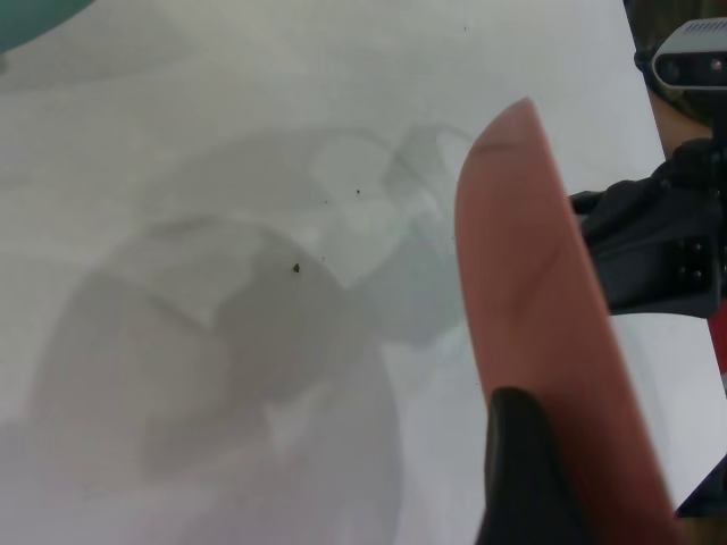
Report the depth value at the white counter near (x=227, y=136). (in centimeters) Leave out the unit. 33.5
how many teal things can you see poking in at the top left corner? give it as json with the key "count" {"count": 1}
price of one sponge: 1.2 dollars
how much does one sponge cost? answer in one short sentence one sponge costs 1.2 dollars.
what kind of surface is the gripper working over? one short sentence it's over a plain white surface with some shadows and a few dark specks on it.
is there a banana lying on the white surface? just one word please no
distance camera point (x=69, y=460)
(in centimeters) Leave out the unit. 25.9
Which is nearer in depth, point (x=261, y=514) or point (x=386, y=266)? point (x=261, y=514)
